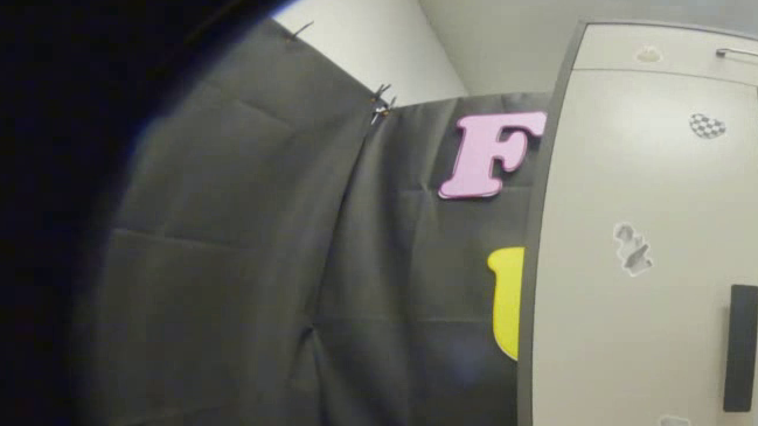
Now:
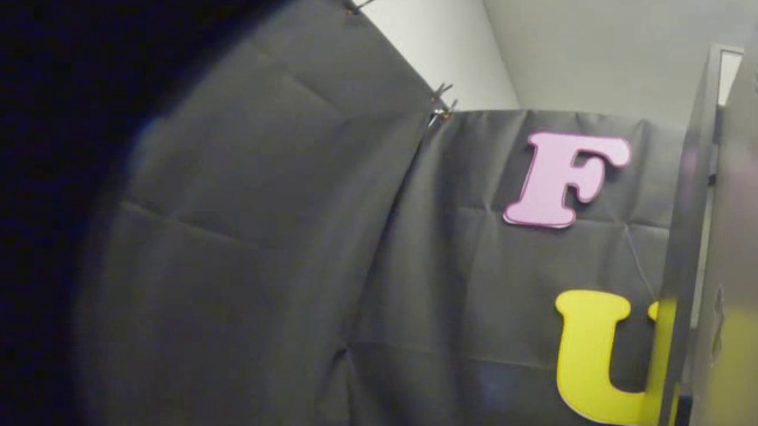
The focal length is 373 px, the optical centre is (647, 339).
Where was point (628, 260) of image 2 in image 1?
hidden
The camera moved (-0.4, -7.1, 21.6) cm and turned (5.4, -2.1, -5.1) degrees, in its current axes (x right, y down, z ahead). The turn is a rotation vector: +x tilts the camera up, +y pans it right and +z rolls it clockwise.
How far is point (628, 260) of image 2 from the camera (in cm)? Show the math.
Same point in image 1: hidden, so can't triangulate
Estimated depth ≈ 60.3 cm
